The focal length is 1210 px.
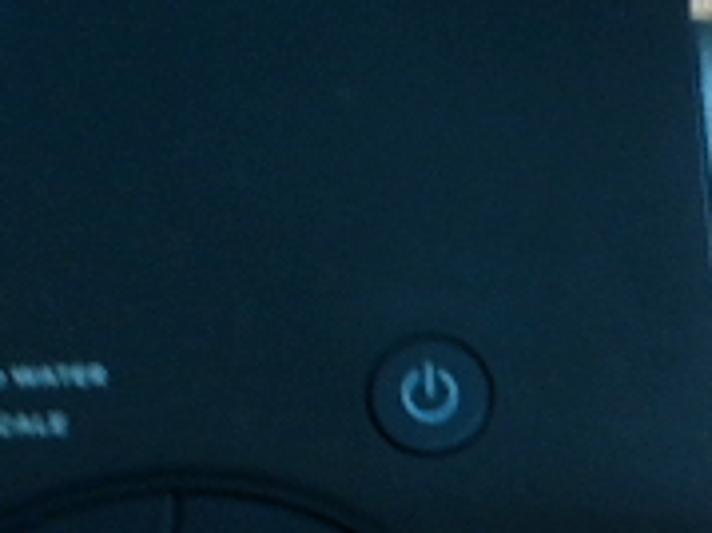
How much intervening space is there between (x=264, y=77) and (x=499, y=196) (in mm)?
29

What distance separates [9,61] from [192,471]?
0.050 m

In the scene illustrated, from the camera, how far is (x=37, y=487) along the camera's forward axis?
0.387 ft

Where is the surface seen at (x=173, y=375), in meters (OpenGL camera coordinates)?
(-0.018, -0.011, -0.122)

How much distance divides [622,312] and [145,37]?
0.060 metres

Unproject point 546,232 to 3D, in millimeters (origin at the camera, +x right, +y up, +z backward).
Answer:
(20, 4, -127)

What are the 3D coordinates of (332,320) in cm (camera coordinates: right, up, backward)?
(-0.2, -0.5, -12.3)

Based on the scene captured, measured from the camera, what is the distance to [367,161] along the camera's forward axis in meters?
0.130

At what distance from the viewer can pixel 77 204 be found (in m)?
0.129

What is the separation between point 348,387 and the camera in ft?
0.396

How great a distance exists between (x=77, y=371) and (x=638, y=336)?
0.183 feet

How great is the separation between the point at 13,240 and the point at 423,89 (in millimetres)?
45

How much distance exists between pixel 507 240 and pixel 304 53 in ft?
0.102

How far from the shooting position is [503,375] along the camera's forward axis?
0.396 ft

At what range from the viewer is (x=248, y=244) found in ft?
0.416

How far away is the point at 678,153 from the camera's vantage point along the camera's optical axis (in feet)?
0.427

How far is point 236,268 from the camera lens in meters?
0.126

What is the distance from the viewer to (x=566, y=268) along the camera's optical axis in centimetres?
12.5
